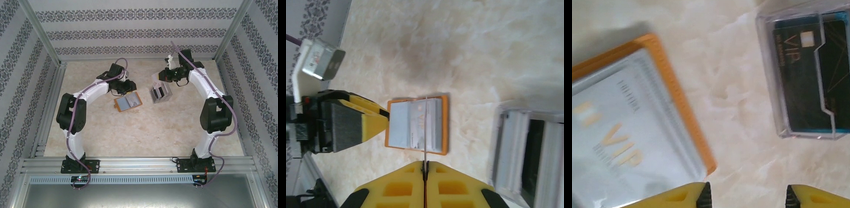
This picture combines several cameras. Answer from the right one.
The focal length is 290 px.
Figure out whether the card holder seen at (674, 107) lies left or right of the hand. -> left
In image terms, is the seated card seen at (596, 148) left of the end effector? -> yes
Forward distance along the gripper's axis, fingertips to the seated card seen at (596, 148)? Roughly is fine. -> 5 centimeters
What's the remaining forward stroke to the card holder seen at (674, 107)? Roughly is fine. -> 8 centimeters
